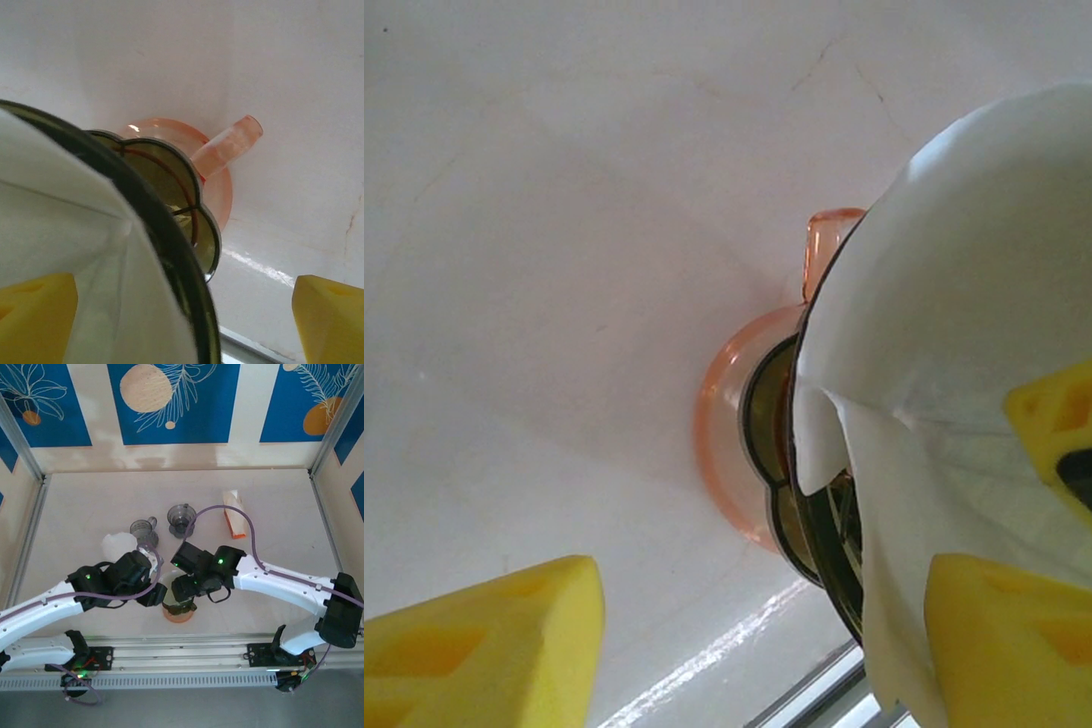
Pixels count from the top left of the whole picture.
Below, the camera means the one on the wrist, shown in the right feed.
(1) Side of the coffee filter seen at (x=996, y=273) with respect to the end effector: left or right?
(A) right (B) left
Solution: (A)
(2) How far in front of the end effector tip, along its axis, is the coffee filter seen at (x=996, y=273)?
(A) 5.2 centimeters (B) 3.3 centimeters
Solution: (A)
